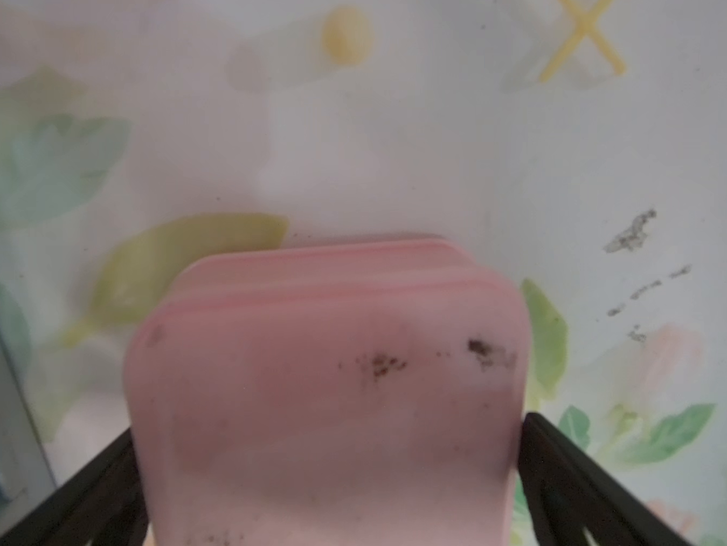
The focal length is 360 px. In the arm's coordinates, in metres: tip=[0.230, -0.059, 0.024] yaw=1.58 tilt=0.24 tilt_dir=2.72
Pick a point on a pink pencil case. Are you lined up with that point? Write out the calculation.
Pink pencil case: pixel (325, 372)
Where the gripper would land: (345, 435)
Error right in the picture ~ -0.006 m
Error up in the picture ~ 0.029 m
Picture right, in the arm's axes = (cos(yaw), sin(yaw)) = (cos(1.58), sin(1.58)) = (-0.009, 1.000)
Picture up, in the arm's axes = (-sin(yaw), cos(yaw)) = (-1.000, -0.009)
Move = error right * picture right + error up * picture up = -0.006 * (-0.009, 1.000) + 0.029 * (-1.000, -0.009) = (-0.029, -0.006) m
Goal = tip + move = (0.230, -0.059) + (-0.029, -0.006) = (0.201, -0.065) m
Distance to move = sqrt((-0.029)**2 + (-0.006)**2) = 0.030 m
Lined up (within 0.02 m)? 0.030 >= 0.02, so no
